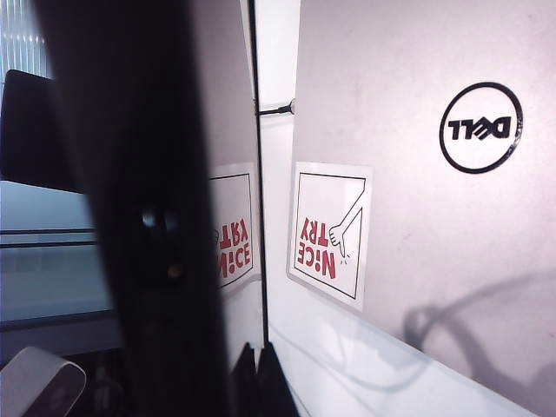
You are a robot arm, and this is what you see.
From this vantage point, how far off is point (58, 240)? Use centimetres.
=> 320.6 cm
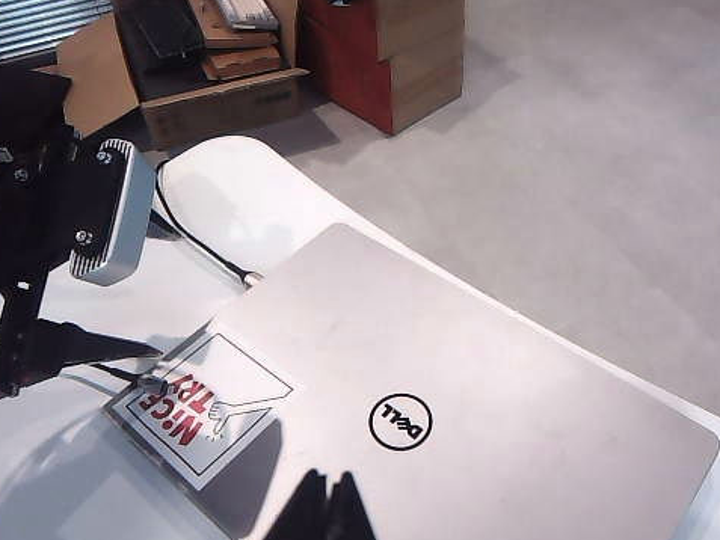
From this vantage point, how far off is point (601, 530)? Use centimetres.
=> 38.5 cm
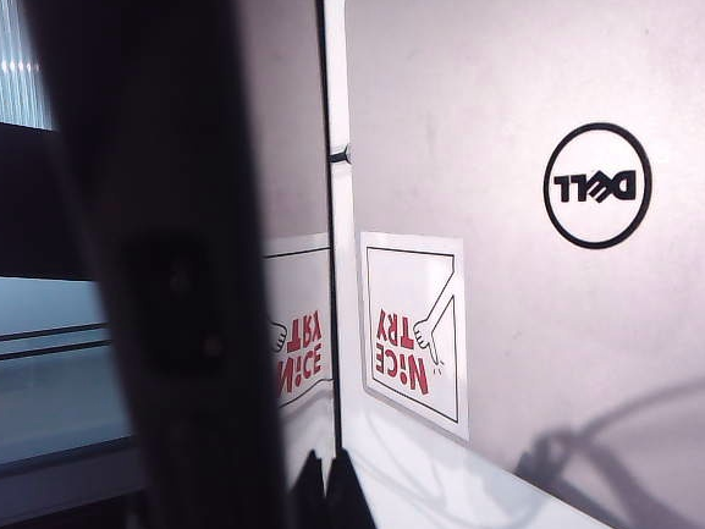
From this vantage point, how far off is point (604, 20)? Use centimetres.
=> 16.8 cm
